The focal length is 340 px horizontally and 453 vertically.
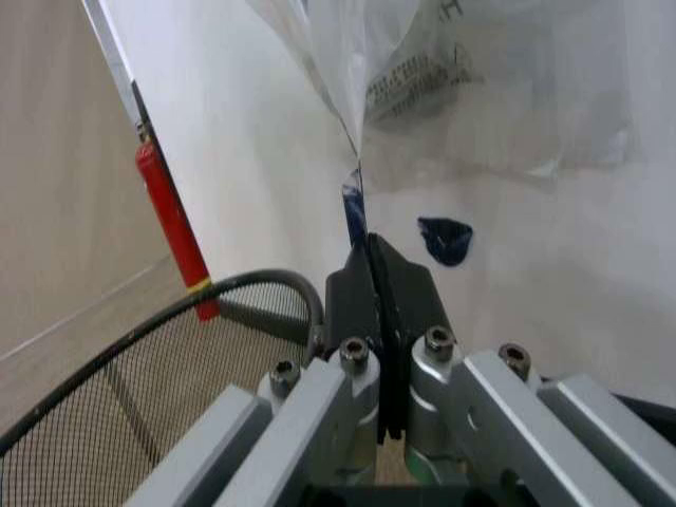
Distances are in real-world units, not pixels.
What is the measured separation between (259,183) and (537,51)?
469mm

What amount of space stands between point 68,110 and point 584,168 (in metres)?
2.26

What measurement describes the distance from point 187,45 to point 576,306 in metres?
0.68

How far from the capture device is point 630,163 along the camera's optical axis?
0.26 m

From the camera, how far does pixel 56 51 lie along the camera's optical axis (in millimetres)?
1751

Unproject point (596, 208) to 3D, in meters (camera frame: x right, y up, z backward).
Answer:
(0.222, 0.030, -0.285)

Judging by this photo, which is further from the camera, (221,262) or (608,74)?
(221,262)

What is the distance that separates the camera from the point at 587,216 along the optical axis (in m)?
0.29

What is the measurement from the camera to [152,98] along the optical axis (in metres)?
0.82

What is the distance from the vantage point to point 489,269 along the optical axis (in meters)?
0.37

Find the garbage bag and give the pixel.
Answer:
(349, 63)

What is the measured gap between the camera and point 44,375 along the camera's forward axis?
4.049 feet

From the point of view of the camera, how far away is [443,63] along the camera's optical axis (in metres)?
0.32

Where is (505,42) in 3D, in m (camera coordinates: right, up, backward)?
(0.141, 0.131, -0.278)

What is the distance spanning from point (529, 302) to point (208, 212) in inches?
27.85

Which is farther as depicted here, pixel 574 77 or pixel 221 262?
pixel 221 262

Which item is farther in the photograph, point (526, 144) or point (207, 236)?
point (207, 236)

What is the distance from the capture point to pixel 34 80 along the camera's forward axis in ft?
5.60
